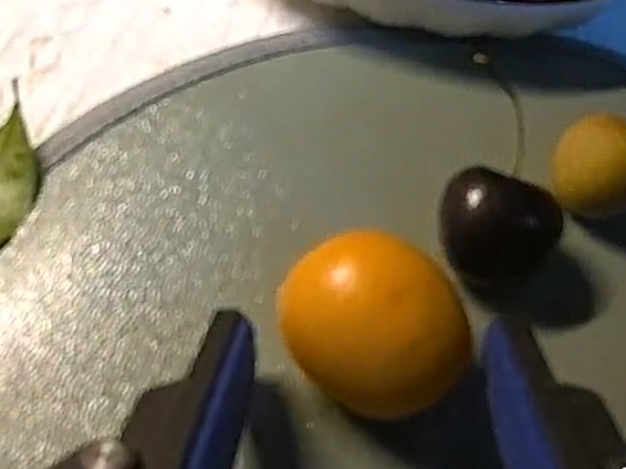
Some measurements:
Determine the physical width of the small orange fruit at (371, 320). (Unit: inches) 1.4 inches.
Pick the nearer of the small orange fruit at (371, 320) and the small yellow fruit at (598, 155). The small orange fruit.
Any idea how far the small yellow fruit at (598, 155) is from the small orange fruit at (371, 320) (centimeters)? 7.6 centimeters.
